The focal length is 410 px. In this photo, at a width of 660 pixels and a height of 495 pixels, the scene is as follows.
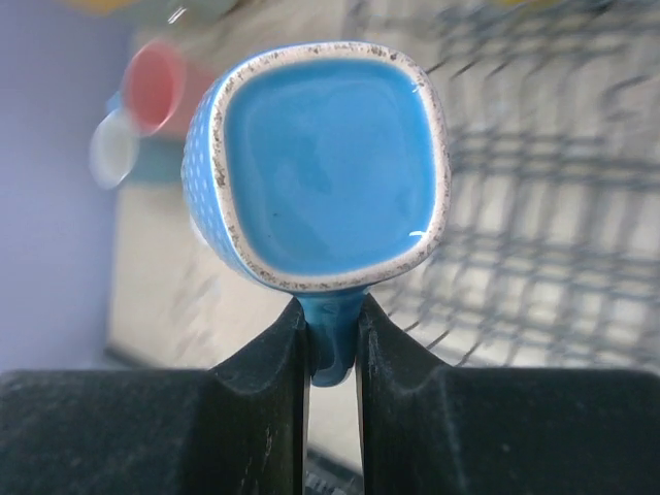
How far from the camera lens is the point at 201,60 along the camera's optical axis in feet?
1.765

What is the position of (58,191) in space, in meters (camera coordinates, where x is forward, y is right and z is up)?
(0.594, -0.413, 0.092)

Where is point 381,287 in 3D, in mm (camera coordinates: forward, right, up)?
(418, 45, -35)

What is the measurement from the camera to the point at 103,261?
0.672 meters

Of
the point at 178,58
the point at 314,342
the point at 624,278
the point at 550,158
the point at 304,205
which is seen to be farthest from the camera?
the point at 178,58

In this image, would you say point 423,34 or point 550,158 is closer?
point 550,158

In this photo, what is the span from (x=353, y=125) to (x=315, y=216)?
0.020m

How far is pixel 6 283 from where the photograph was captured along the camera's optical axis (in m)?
0.562

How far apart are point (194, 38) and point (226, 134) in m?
0.564

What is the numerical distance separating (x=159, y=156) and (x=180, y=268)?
0.165m

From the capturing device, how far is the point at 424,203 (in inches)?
3.37

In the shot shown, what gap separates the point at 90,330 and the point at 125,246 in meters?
0.169

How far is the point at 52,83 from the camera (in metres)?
0.561

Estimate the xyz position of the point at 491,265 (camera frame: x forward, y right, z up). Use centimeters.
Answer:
(36.3, 13.9, -1.1)

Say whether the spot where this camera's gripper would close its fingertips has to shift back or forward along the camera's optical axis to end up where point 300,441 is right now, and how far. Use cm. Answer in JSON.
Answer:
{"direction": "back", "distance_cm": 5.1}

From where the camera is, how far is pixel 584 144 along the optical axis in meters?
0.324

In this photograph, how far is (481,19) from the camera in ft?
1.173

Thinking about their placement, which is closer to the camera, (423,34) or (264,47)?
(423,34)

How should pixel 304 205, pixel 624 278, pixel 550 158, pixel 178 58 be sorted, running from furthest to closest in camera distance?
1. pixel 178 58
2. pixel 550 158
3. pixel 624 278
4. pixel 304 205

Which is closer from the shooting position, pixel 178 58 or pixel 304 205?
pixel 304 205

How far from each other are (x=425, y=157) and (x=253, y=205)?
37mm

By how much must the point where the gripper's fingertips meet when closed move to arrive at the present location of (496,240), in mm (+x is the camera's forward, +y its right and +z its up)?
(210, 144, 27)

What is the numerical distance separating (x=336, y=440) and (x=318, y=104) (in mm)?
449

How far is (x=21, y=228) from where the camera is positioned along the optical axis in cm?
56.4

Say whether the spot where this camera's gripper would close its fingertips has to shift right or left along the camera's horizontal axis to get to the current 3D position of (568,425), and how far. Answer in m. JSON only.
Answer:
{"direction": "right", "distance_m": 0.020}

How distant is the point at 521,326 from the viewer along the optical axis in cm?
35.3

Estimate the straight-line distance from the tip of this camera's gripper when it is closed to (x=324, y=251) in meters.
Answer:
0.067
